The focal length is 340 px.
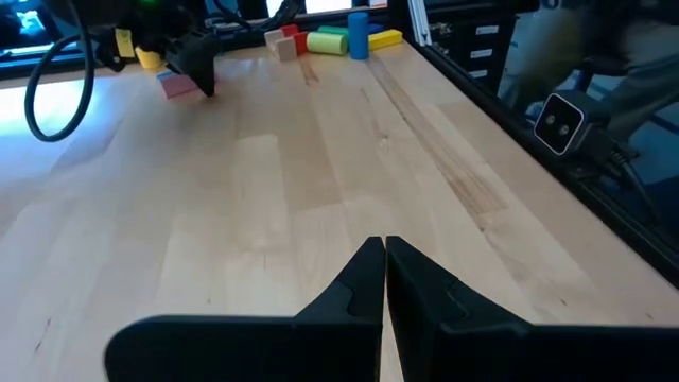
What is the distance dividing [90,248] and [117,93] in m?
0.30

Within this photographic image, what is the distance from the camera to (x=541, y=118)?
30.4 cm

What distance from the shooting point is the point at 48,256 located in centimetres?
25.9

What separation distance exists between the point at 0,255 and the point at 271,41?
43.4 cm

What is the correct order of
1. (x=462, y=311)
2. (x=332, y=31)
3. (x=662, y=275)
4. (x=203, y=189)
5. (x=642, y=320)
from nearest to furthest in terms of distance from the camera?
(x=462, y=311) < (x=642, y=320) < (x=662, y=275) < (x=203, y=189) < (x=332, y=31)

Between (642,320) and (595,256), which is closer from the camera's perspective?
(642,320)

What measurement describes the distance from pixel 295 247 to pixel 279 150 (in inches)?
5.17

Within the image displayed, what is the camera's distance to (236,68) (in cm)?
51.6

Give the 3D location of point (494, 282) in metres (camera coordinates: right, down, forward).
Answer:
(0.098, 0.057, 0.220)

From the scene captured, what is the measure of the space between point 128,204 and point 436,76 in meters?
0.39

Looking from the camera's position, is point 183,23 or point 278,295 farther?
point 183,23

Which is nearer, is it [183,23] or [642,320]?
[642,320]

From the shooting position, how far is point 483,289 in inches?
8.56

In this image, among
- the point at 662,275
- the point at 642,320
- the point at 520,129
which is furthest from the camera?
the point at 520,129

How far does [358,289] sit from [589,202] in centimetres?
27.3

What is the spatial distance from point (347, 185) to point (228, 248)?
11.1 cm

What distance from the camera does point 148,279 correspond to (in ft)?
0.78

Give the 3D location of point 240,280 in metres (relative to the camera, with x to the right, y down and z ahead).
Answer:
(-0.069, 0.058, 0.233)

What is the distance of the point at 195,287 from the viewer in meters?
0.23

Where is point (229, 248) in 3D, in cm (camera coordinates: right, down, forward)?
(-8.3, 4.0, 25.4)

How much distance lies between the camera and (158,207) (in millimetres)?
293

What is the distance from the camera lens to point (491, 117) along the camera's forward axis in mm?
376

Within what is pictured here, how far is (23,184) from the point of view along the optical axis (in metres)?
0.33
